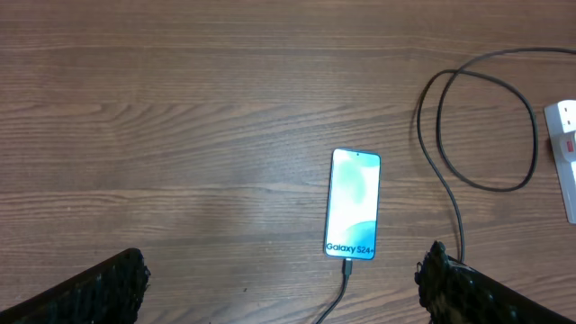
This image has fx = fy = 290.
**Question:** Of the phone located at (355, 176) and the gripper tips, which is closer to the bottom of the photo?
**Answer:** the gripper tips

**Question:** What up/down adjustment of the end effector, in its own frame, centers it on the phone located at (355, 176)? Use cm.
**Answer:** 14.1 cm down

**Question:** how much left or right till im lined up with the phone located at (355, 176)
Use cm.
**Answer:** 10.0 cm right

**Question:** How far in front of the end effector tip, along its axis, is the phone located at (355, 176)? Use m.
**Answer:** 0.315 m

